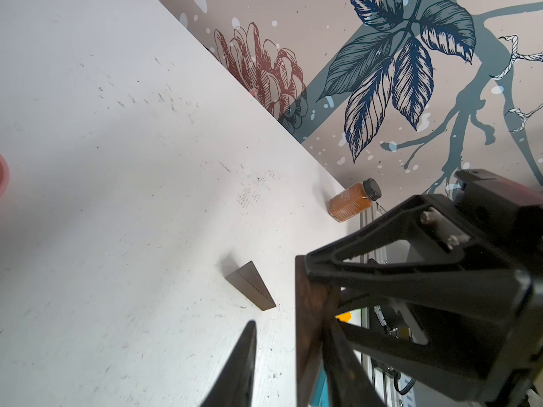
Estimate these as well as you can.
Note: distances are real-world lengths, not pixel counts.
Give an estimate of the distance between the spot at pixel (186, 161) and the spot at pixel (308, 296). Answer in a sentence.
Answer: A straight line from the spot at pixel (186, 161) to the spot at pixel (308, 296) would be 279 mm long.
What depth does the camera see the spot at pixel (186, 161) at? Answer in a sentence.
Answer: The spot at pixel (186, 161) has a depth from the camera of 326 mm.
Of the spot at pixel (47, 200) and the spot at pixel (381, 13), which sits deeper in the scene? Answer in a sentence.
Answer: From the camera's viewpoint, the farther of the spot at pixel (47, 200) and the spot at pixel (381, 13) is the spot at pixel (381, 13).
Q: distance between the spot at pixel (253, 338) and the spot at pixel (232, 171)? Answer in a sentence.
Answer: A string stretched from the spot at pixel (253, 338) to the spot at pixel (232, 171) would measure 307 mm.
